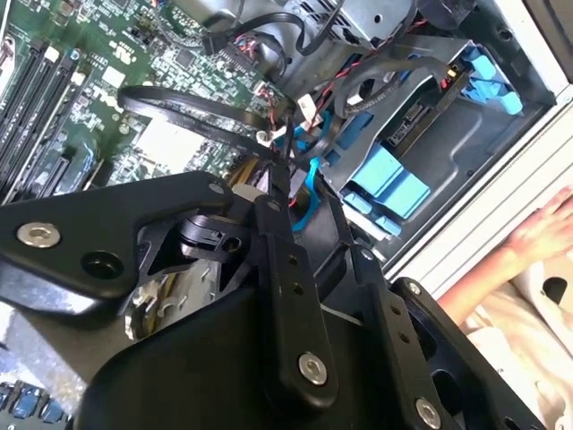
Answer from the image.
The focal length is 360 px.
The scene depth at the point at (532, 283) is 81.6 cm.
Comparing the point at (137, 230) and the point at (394, 151), the more distant object is the point at (394, 151).
Comparing the point at (161, 24) and the point at (457, 255), the more distant object is the point at (457, 255).
Measured from the camera, the closer of the point at (346, 325) and the point at (55, 41) is the point at (346, 325).
A straight line from the point at (161, 24) to the point at (346, 325) would be 26.3 cm long.
